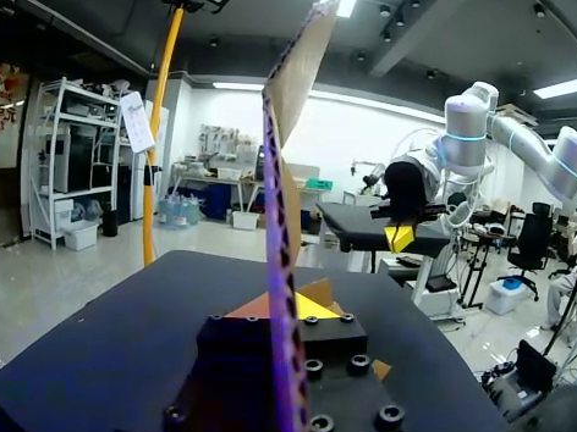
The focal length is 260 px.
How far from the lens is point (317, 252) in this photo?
7.570 feet

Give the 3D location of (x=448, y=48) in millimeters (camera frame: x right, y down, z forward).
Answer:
(2571, -2604, 2862)

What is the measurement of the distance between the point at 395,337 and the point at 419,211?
23.7 centimetres

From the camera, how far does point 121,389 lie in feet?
0.701

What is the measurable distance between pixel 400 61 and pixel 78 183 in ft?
17.872

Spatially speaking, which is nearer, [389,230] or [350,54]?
[389,230]

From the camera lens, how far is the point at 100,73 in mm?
3364

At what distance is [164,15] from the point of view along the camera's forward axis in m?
2.763

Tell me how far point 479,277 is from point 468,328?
49.6 centimetres

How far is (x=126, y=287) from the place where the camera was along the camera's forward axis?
460 mm

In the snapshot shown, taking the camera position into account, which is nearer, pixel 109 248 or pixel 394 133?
pixel 109 248

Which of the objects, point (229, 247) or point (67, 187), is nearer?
point (67, 187)

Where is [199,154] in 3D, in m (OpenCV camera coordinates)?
(-1.741, -1.200, 4.760)

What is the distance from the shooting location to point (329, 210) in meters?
1.924

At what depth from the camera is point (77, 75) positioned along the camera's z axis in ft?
9.665

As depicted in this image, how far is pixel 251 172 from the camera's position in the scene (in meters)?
4.649

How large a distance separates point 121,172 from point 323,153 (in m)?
3.496

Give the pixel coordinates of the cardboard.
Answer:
(295, 71)
